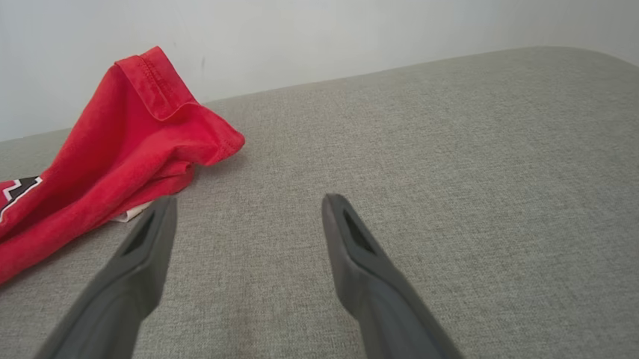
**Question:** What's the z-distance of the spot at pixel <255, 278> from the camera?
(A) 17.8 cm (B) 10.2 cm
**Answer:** (A) 17.8 cm

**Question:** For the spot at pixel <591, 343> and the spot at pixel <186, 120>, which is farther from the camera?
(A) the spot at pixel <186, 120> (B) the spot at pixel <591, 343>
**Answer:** (A) the spot at pixel <186, 120>

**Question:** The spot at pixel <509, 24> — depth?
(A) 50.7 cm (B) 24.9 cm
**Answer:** (A) 50.7 cm

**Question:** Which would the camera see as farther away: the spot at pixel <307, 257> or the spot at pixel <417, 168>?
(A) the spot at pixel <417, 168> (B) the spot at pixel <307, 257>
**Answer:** (A) the spot at pixel <417, 168>

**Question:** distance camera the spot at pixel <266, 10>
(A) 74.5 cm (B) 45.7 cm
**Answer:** (B) 45.7 cm

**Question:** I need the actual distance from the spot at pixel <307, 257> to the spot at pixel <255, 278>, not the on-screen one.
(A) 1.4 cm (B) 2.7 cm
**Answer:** (B) 2.7 cm

